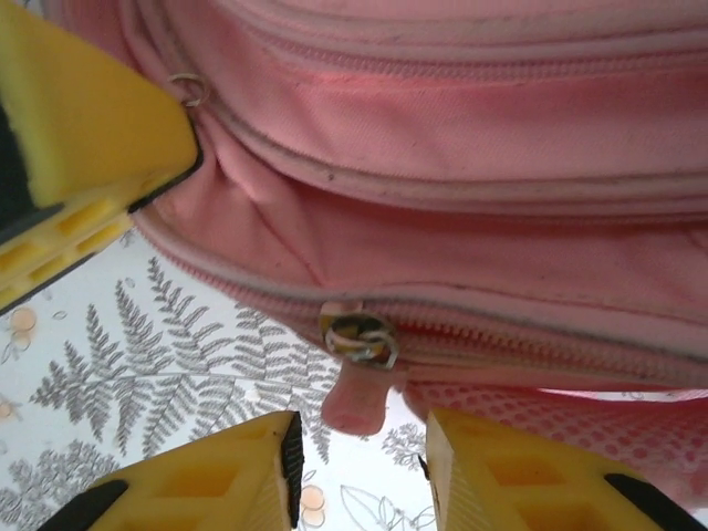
- Please tell me the depth of the spot at <200, 122> as seen from the camera. (in cm) Round it.
- 12 cm
- Identify the one closer to the camera: the spot at <145, 441> or the spot at <518, 160>.
- the spot at <518, 160>
- what is distance of the spot at <339, 178> to the camera
(in cm) Round it.
- 11 cm
- the depth at the spot at <51, 101>? (in cm) Round it.
- 7 cm
- Quick one: depth of the spot at <523, 467>? (in cm) Round it.
- 7 cm
- Can you measure the spot at <28, 210> to the spot at <518, 160>? (in cm) Round it.
- 10 cm
- Camera distance of the spot at <28, 210>? (in cm) Round it.
- 6 cm
